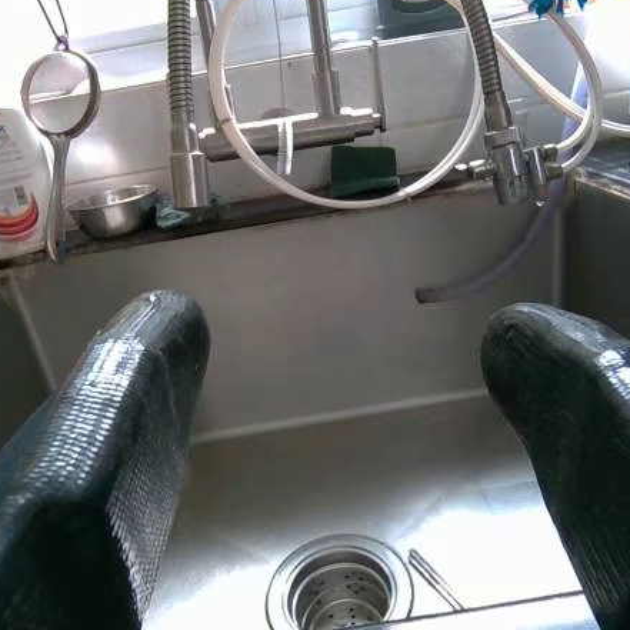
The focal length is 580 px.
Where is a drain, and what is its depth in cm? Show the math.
Position in the image: (343, 580)
Edges: (272, 582), (410, 582)
Size in the image = 410 - 272 = 138 px
Actual size ≈ 10.3 cm
Distance from the camera = focal length · actual size / size in the image = 580 · 10.3 / 138 = 43.3 cm
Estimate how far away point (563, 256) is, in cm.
52.9
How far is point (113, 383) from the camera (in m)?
0.066
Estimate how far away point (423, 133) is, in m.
0.545
